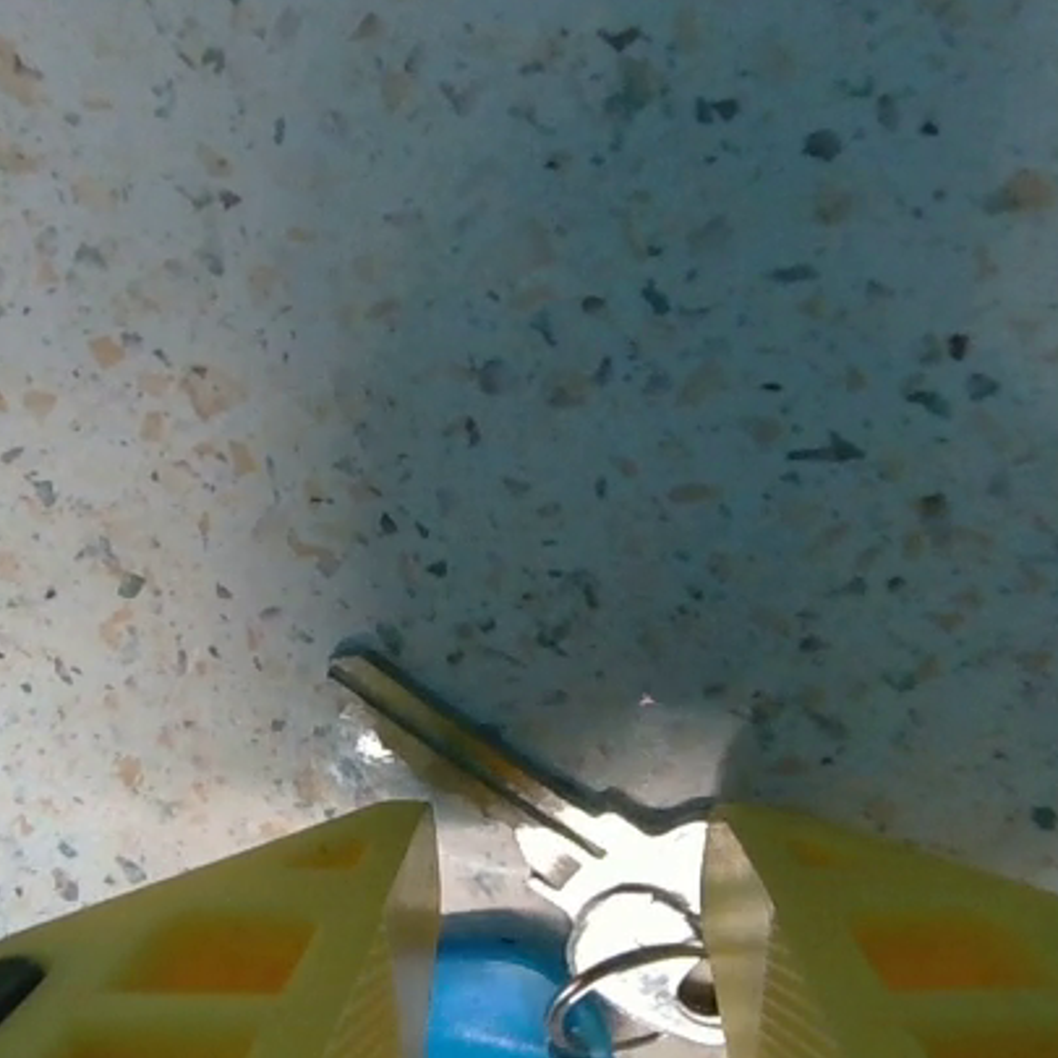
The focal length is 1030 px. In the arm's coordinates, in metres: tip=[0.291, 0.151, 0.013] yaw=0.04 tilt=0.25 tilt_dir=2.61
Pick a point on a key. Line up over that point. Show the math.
Key: at (620, 865)
Going straight down, the gripper lands at: (580, 828)
Offset right in the image ≈ 0.004 m
Offset up in the image ≈ -0.003 m
Image right, in the arm's axes = (cos(yaw), sin(yaw)) = (cos(0.04), sin(0.04)) = (0.999, 0.040)
Image up, in the arm's axes = (-sin(yaw), cos(yaw)) = (-0.040, 0.999)
Move = offset right × image right + offset up × image up = 0.004 × (0.999, 0.040) + (-0.003) × (-0.040, 0.999) = (0.004, -0.003) m
Target = tip + move = (0.291, 0.151) + (0.004, -0.003) = (0.295, 0.148) m
Distance to move = √(0.004² + (-0.003)²) = 0.005 m
Lined up before moving (within 0.02 m)? 0.005 < 0.02, so yes
